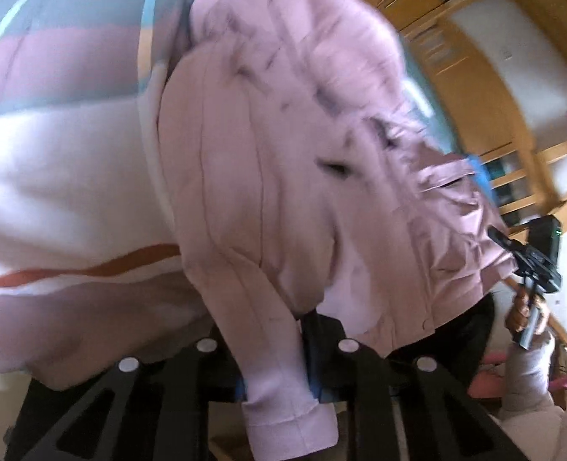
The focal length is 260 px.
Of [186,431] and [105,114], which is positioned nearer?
[186,431]

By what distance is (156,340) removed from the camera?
0.110 meters

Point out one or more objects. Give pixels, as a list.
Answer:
- bed (44, 164)
- pink garment (276, 152)

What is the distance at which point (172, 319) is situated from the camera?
0.390ft

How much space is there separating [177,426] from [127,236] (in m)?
0.110

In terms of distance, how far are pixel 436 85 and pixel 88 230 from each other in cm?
181.6

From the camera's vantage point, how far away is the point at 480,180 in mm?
903

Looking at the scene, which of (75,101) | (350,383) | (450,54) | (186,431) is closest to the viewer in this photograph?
(186,431)

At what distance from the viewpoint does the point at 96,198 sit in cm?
12.2

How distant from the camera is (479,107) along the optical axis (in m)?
1.052

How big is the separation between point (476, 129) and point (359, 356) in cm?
161.0

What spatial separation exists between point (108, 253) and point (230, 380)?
0.326 feet

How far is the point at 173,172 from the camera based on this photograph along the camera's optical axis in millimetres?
120

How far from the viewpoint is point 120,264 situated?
11.8 cm

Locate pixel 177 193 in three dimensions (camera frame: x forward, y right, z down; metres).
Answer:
(0.116, -0.051, -0.018)

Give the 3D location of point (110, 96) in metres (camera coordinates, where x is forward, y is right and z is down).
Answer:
(0.143, -0.129, -0.101)

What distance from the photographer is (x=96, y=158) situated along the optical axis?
0.128 meters

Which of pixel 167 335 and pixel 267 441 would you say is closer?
pixel 267 441
